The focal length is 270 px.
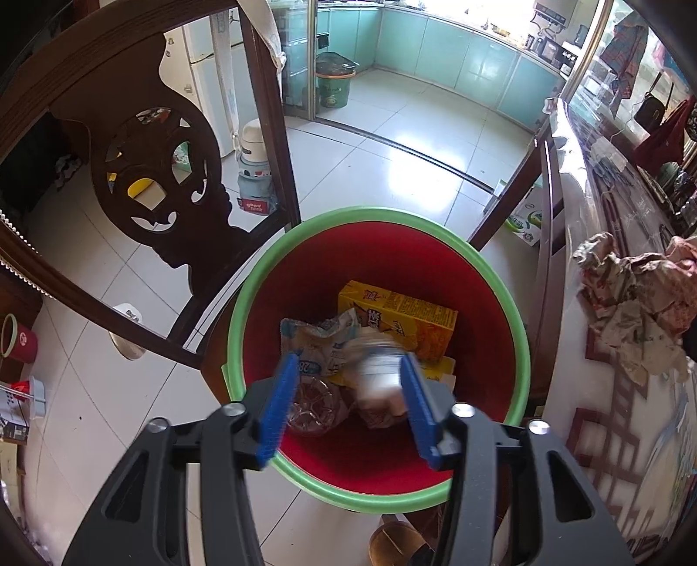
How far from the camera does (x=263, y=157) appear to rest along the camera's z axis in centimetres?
38.0

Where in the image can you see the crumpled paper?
(632, 296)

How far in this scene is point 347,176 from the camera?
3.903 feet

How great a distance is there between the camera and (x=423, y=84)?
6.081ft

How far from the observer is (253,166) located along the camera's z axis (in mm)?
398

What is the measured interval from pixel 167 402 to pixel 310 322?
80.4cm

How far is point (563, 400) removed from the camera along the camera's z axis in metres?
0.12

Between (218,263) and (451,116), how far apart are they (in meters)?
2.03

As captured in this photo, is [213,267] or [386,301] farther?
[213,267]

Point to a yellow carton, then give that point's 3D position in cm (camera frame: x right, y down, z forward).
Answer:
(405, 322), at (6.0, 3.1, 27.8)

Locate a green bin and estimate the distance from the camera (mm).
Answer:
[333, 85], 1325 mm

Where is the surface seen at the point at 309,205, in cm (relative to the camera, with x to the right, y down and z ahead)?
(-17.2, -37.5, 109.9)

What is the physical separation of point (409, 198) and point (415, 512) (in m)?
1.18

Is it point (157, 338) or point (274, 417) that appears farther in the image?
point (157, 338)

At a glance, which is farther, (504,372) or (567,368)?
(504,372)

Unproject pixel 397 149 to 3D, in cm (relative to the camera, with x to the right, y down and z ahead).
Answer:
(27.0, -79.3, 131.7)

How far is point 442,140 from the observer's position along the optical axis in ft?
4.65

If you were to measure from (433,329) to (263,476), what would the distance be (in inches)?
29.61

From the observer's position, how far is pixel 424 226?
0.23 meters

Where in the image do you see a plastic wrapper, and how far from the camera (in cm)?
(318, 340), 27.9 cm

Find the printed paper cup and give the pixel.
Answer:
(379, 375)

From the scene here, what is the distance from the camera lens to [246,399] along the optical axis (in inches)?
3.30
